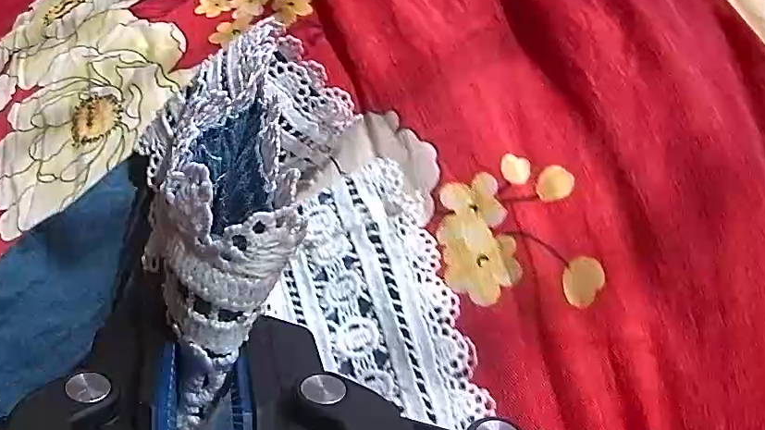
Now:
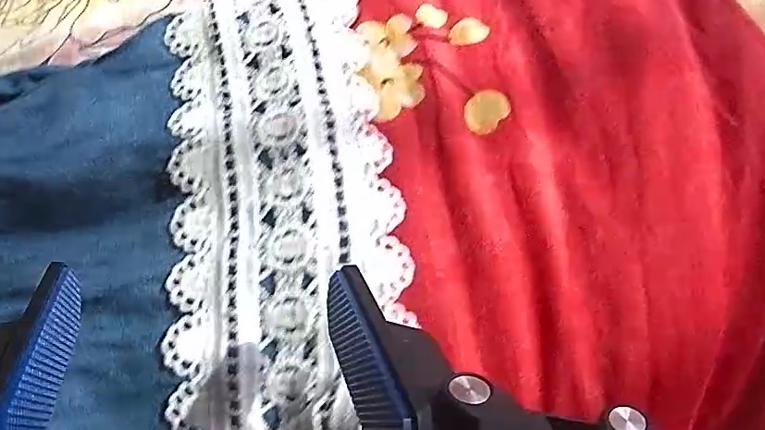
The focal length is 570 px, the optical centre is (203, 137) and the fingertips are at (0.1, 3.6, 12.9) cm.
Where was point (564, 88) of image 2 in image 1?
[652, 240]
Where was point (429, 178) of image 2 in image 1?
[534, 366]
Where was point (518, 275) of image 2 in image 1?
out of view
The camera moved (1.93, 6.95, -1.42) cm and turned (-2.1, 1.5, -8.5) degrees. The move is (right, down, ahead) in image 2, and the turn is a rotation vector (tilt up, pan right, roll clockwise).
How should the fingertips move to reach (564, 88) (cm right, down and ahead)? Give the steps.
Match in image 1: (652, 240)
Lens distortion: too large to triangulate
Depth by eye ≈ 16.6 cm
Right of the camera ≈ 12.4 cm
Down from the camera ≈ -1.7 cm
From the fingertips = (right, down, depth) − fingertips = (12.4, -1.7, 16.6) − (0.1, 3.6, 12.9) = (12.3, -5.3, 3.7) cm
Between the fingers? no
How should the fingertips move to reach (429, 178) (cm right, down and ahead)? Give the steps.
Match in image 1: (534, 366)
Lens distortion: too large to triangulate
Depth by eye ≈ 16.9 cm
Right of the camera ≈ 7.1 cm
Down from the camera ≈ 1.3 cm
From the fingertips = (right, down, depth) − fingertips = (7.1, 1.3, 16.9) − (0.1, 3.6, 12.9) = (7.0, -2.3, 4.0) cm
Between the fingers? no
